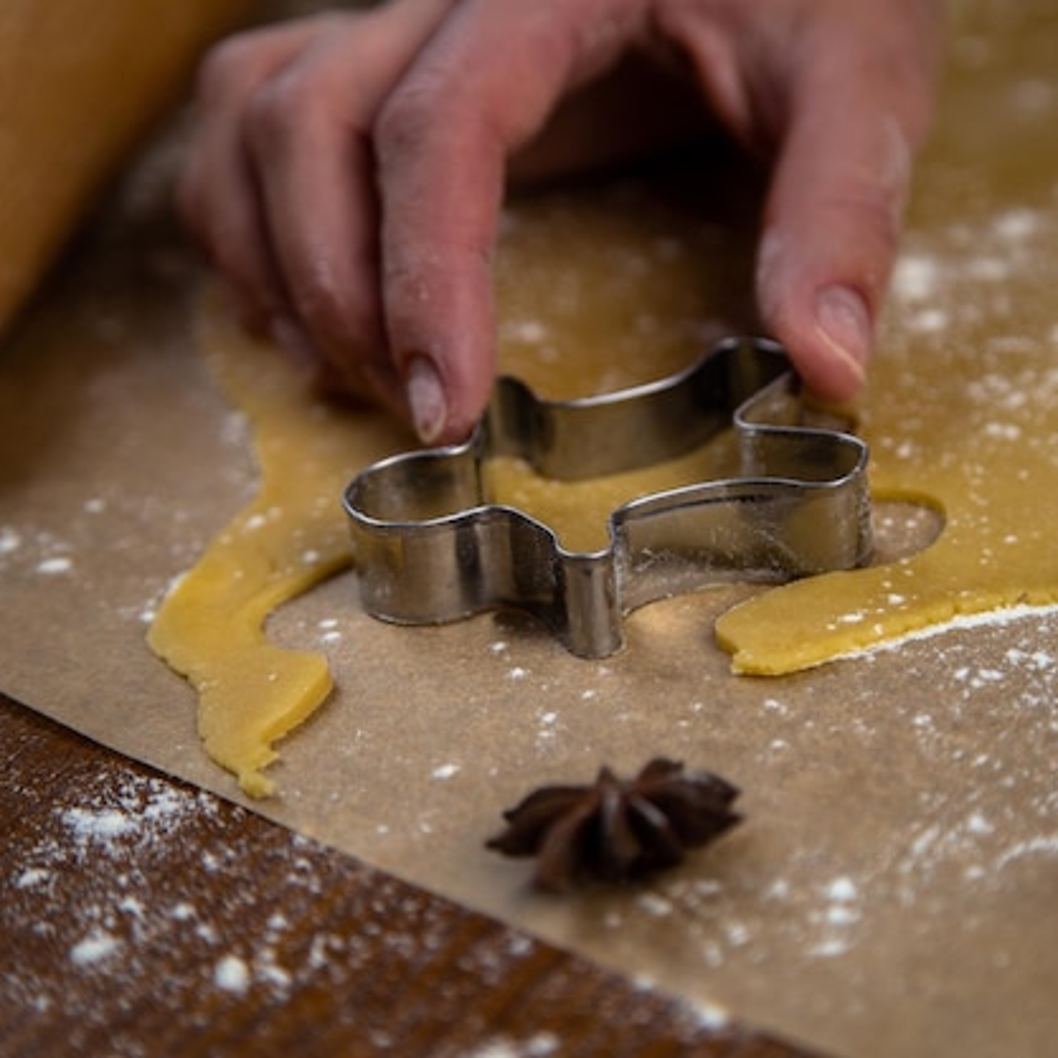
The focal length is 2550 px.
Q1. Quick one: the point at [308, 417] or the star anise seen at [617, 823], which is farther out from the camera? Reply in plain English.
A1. The point at [308, 417], it's more distant.

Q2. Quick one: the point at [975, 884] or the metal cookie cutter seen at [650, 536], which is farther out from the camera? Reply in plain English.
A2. The metal cookie cutter seen at [650, 536], it's more distant.

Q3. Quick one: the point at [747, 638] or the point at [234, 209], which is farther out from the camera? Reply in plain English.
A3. The point at [234, 209], it's more distant.

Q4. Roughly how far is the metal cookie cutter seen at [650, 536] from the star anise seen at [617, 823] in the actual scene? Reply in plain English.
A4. approx 5.6 centimeters

